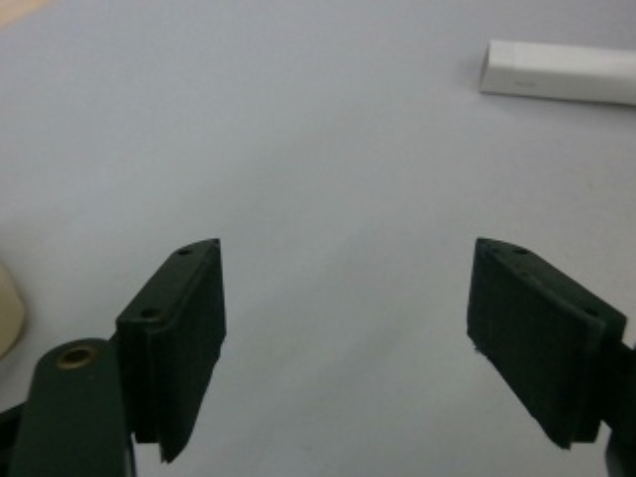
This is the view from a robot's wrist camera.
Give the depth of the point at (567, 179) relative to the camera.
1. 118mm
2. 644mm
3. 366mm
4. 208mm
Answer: 4. 208mm
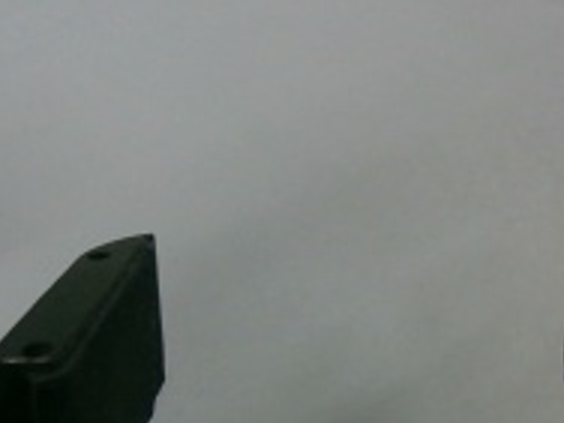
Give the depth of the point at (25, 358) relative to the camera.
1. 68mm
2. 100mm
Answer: 1. 68mm
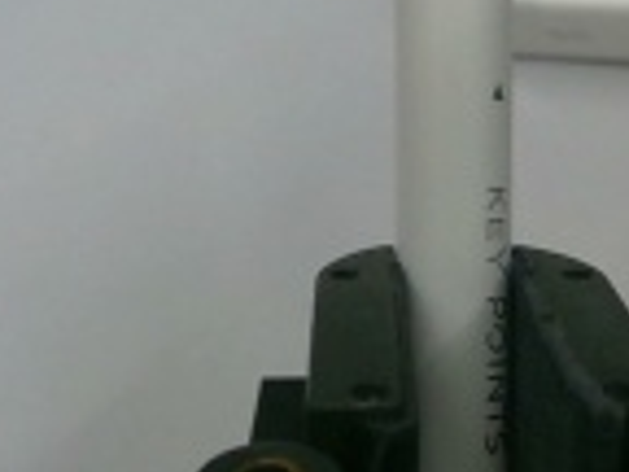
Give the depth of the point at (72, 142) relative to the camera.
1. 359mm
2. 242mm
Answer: 2. 242mm
